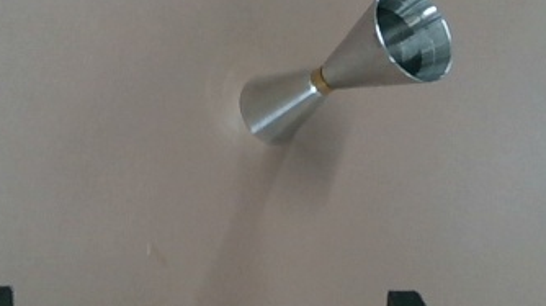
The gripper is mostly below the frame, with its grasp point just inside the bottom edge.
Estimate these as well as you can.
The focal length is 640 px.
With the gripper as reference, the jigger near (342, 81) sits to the right.
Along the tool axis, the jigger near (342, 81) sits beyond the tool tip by 6 inches.
